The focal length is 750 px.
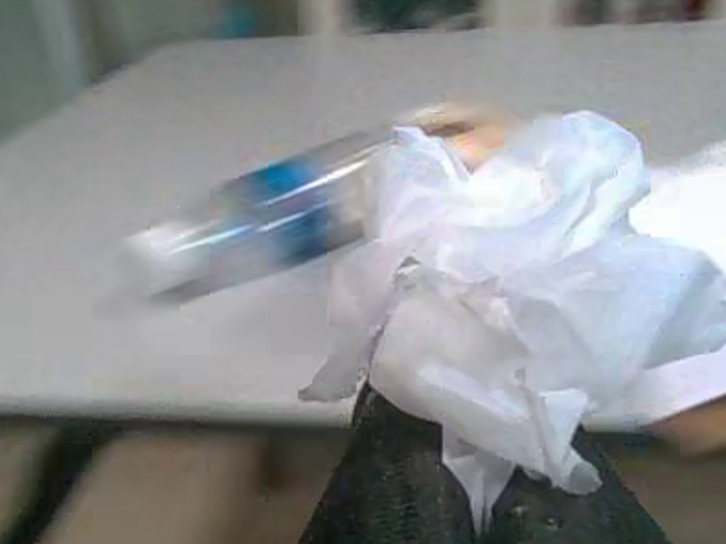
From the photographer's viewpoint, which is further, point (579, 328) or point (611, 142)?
point (611, 142)

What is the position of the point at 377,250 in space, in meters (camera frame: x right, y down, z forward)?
(0.002, -0.002, 0.094)

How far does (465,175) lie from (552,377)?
0.044m

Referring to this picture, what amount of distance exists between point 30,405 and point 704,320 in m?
0.288

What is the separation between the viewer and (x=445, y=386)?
0.071m

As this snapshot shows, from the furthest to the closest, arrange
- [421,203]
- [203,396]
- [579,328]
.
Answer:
[203,396]
[421,203]
[579,328]

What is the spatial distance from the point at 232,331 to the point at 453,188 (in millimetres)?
249

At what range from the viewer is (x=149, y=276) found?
348 millimetres

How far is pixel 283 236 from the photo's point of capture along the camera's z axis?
14.50 inches

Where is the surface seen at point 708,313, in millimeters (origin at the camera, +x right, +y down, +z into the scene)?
(38, 5, 81)

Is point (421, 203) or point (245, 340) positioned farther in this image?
point (245, 340)

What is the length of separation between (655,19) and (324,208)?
1058 mm

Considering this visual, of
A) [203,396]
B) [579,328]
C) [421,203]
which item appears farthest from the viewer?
[203,396]

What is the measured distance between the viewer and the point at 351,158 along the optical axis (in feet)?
1.290

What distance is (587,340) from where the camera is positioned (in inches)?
2.89

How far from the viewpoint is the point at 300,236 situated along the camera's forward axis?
372mm

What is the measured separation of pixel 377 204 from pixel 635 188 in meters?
0.034

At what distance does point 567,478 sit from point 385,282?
32 millimetres

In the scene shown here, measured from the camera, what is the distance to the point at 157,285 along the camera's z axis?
350mm

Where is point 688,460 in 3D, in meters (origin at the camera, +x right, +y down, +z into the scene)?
(0.112, 0.065, 0.249)

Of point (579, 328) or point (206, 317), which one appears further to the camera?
point (206, 317)

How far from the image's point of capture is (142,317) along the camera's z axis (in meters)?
0.356

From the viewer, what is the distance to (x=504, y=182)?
0.102 meters
